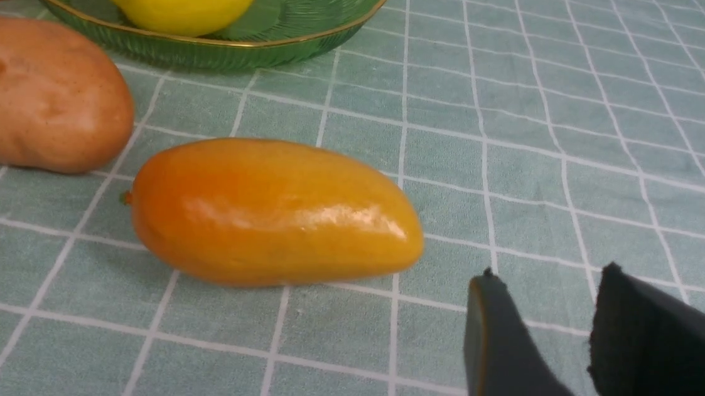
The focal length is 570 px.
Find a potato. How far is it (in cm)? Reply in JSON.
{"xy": [23, 93], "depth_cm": 23.8}
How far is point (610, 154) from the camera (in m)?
0.349
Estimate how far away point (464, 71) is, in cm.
39.4
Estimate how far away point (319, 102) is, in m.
0.343
